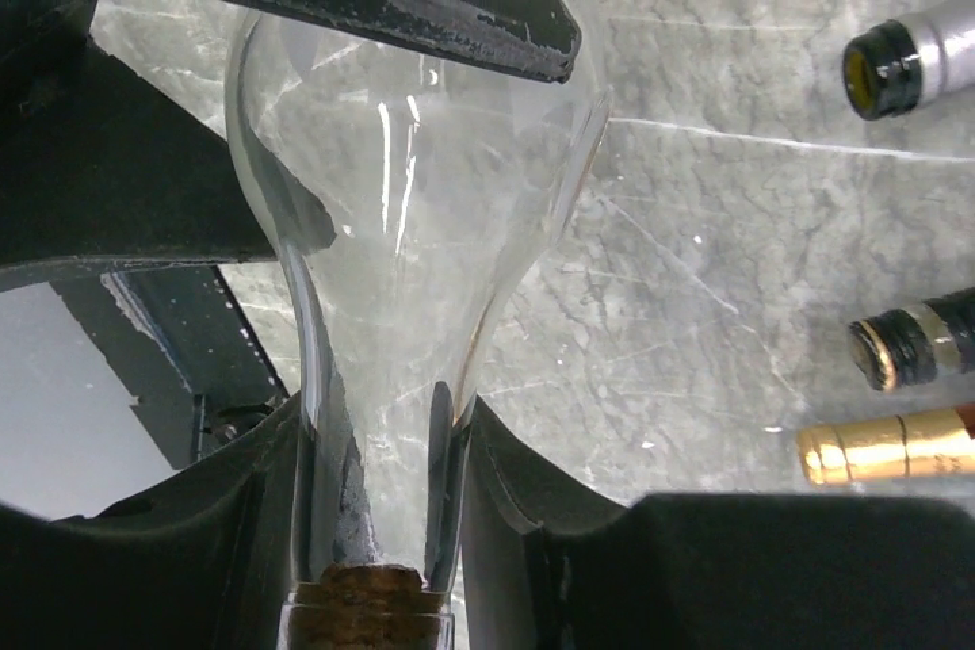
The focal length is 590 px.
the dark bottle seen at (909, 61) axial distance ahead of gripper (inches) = 3.4
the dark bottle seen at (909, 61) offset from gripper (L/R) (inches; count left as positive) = -5.9
